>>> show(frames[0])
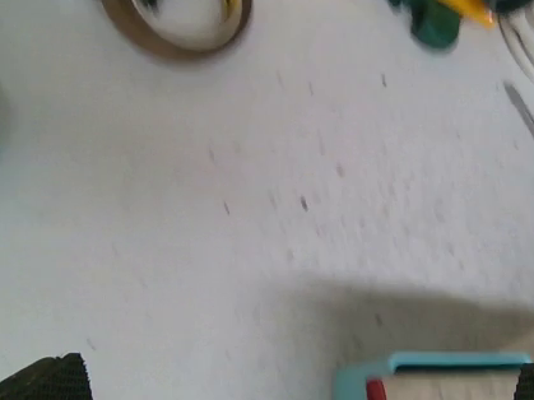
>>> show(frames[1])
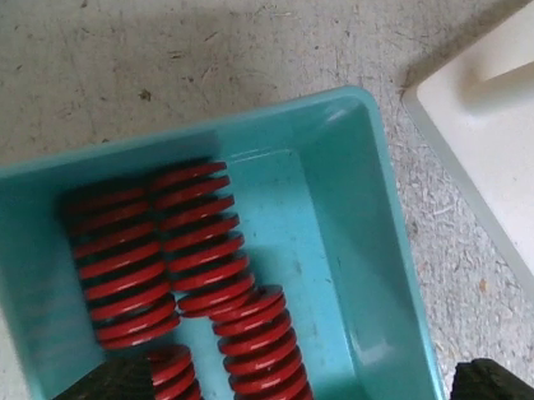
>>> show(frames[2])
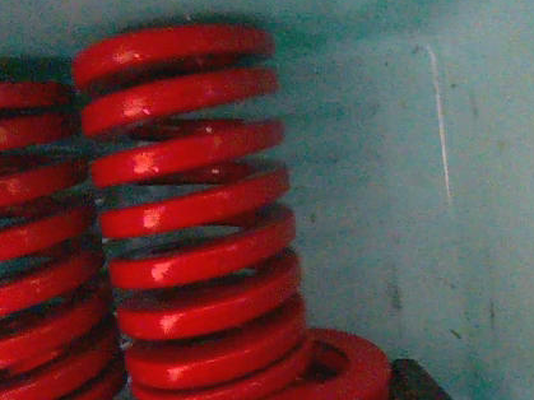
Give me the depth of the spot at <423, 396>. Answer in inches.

In this image, the depth of the spot at <423, 396> is roughly 2.9 in.

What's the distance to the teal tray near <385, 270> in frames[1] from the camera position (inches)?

The teal tray near <385, 270> in frames[1] lies at roughly 6.0 in from the camera.

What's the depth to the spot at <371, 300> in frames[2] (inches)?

Measured from the camera, the spot at <371, 300> in frames[2] is 3.9 in away.

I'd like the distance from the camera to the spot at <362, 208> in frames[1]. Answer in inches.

Along the camera's viewing axis, the spot at <362, 208> in frames[1] is 6.3 in out.

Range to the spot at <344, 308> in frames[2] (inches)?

The distance from the camera to the spot at <344, 308> in frames[2] is 3.9 in.

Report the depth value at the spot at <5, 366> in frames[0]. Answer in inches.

From the lens, the spot at <5, 366> in frames[0] is about 10.1 in away.

